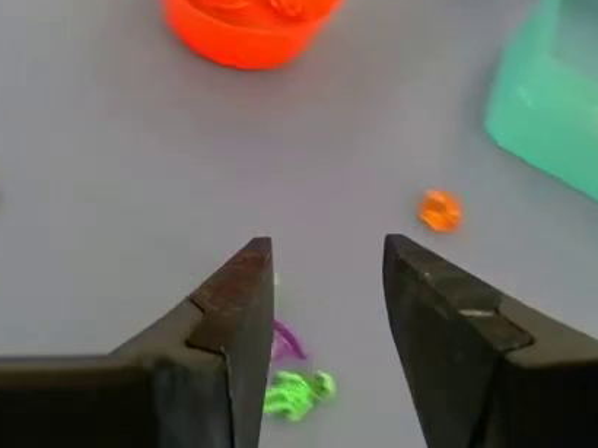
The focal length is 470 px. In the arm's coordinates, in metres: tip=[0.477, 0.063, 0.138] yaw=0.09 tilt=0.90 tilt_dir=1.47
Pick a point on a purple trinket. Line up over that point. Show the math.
Purple trinket: pixel (286, 340)
Where the gripper would land: (236, 361)
Offset right in the image ≈ 0.024 m
Offset up in the image ≈ 0.010 m
Image right, in the arm's axes = (cos(yaw), sin(yaw)) = (cos(0.09), sin(0.09)) = (0.996, 0.090)
Image up, in the arm's axes = (-sin(yaw), cos(yaw)) = (-0.090, 0.996)
Move = offset right × image right + offset up × image up = 0.024 × (0.996, 0.090) + 0.010 × (-0.090, 0.996) = (0.023, 0.012) m
New position = tip + move = (0.477, 0.063) + (0.023, 0.012) = (0.500, 0.075) m
Length of the move = √(0.023² + 0.012²) = 0.026 m
Lined up before moving (within 0.02 m)? 0.026 ≥ 0.02, so no
